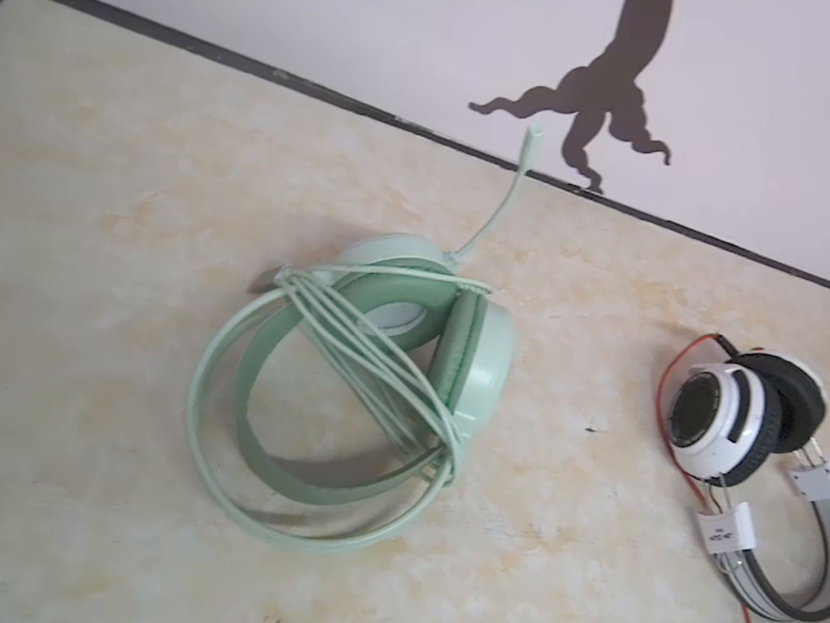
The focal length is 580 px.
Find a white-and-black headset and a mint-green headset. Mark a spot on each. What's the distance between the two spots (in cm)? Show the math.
White-and-black headset: at (748, 408), depth ≈ 46.5 cm
Mint-green headset: at (386, 300), depth ≈ 39.0 cm
Gap in the image plane ≈ 28.8 cm
Depth gap = 46.5 - 39.0 = 7.5 cm
Distance = √(gap in the image plane² + depth gap²) = √(28.8² + 7.5²) = 29.8 cm
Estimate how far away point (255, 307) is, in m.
0.387
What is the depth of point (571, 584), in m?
0.438
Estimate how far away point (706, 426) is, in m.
0.477
